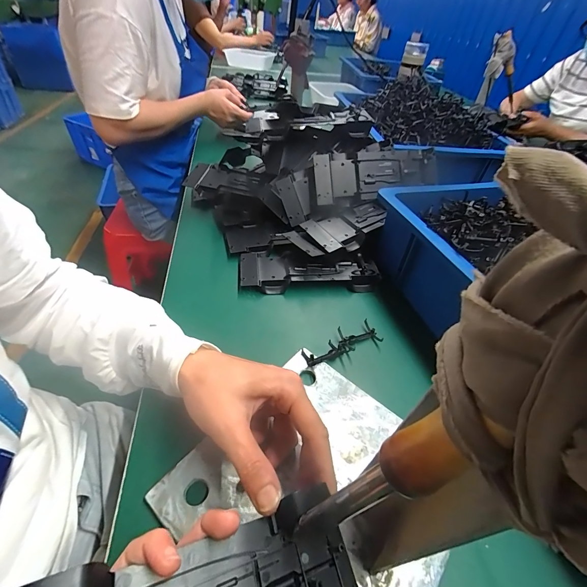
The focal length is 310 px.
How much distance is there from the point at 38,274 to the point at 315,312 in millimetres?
290

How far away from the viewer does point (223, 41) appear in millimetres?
1993

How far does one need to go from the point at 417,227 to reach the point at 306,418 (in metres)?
0.257

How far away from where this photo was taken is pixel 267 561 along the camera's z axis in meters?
0.175

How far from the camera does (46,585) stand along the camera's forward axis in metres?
0.126

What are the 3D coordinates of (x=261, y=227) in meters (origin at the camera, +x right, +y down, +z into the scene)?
(-0.054, -0.110, 0.518)

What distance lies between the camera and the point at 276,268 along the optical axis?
439mm

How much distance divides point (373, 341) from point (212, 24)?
7.793 feet

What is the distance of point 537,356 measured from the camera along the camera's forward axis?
0.249ft

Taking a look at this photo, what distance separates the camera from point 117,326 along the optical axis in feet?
0.918

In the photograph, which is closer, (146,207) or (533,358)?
(533,358)

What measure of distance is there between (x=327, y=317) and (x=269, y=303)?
79mm

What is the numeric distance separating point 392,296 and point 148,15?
71.9cm

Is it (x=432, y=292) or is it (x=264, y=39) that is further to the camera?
(x=264, y=39)

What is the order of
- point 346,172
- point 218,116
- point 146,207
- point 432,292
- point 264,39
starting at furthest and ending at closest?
point 264,39, point 146,207, point 218,116, point 346,172, point 432,292

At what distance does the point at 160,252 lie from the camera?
100.0 centimetres

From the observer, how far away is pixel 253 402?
228 mm

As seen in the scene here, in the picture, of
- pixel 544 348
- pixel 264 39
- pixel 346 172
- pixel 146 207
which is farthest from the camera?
pixel 264 39

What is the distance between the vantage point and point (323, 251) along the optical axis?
426 mm

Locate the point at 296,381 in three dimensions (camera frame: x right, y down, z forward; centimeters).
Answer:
(0.3, 6.7, 23.6)

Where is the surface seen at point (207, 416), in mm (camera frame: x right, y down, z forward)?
(-59, 84, 212)

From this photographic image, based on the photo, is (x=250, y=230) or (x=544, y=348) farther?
(x=250, y=230)

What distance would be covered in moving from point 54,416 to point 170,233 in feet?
2.100
